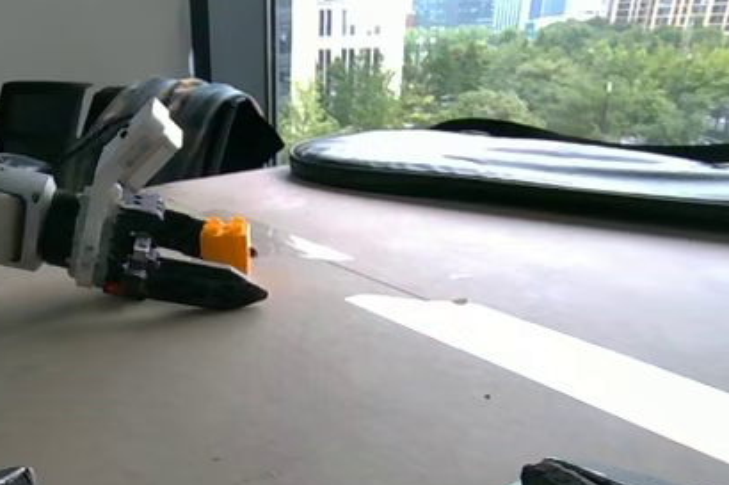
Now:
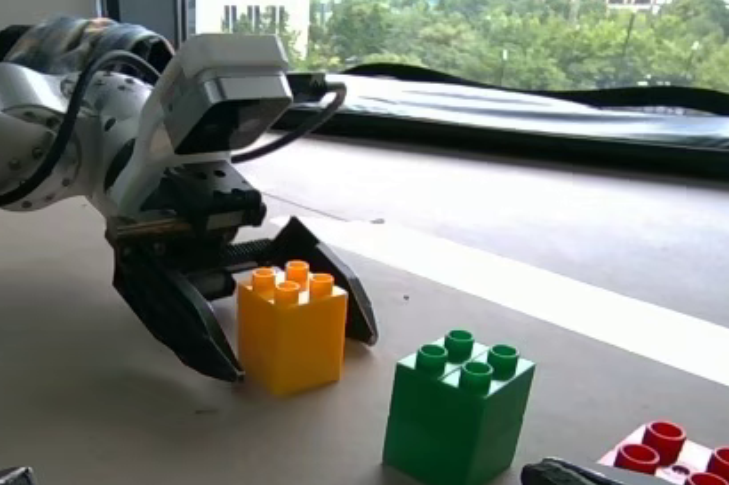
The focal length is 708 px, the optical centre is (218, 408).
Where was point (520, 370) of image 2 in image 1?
out of view
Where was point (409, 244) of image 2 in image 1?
[495, 329]
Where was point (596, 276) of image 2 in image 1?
[709, 373]
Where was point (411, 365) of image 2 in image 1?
out of view
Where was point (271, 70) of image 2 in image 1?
moved
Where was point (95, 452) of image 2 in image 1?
out of view
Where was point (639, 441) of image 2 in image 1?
out of view
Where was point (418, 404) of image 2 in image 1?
out of view
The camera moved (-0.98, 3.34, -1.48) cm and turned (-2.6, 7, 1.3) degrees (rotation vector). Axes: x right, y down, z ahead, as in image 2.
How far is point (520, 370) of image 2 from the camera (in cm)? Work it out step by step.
Match in image 1: out of view, so can't triangulate
Estimated depth ≈ 21.8 cm
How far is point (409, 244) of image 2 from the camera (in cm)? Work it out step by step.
Match in image 1: (495, 329)
Lens distortion: small
With the camera's turn undone = (495, 329) rotated by (2.6, -7, -1.3) degrees = (399, 295)
Disparity in y = 295 - 244 = 51 px
Pixels from centre = 295 - 408 = -113 px
Depth = (focal length × move down - pixels from centre × move ahead) / disparity = (708 × 3.34 - (-113) × (-1.48)) / 51 = (2364.72 - 167.24) / 51 = 2197.48 / 51 = 43.1 cm
